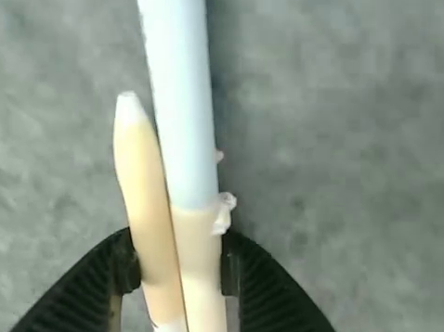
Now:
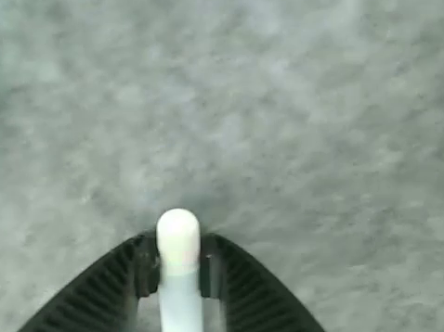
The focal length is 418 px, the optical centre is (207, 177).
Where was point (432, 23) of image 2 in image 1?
out of view
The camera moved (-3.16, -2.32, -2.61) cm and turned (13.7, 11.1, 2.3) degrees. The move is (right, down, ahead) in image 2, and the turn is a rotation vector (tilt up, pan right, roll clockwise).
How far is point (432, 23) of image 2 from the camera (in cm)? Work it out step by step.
Match in image 1: out of view, so can't triangulate
Depth by eye ≈ 9.8 cm
